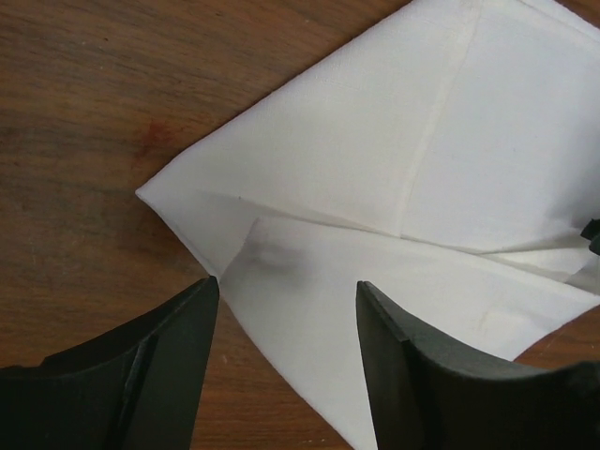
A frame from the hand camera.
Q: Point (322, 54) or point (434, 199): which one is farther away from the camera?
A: Point (434, 199).
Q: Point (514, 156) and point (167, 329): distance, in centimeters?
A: 23.2 cm.
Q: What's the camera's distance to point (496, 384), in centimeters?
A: 4.3 cm.
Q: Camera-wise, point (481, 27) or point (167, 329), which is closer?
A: Point (167, 329).
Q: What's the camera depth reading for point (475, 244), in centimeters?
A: 24.4 cm.
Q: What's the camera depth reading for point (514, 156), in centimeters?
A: 23.3 cm.
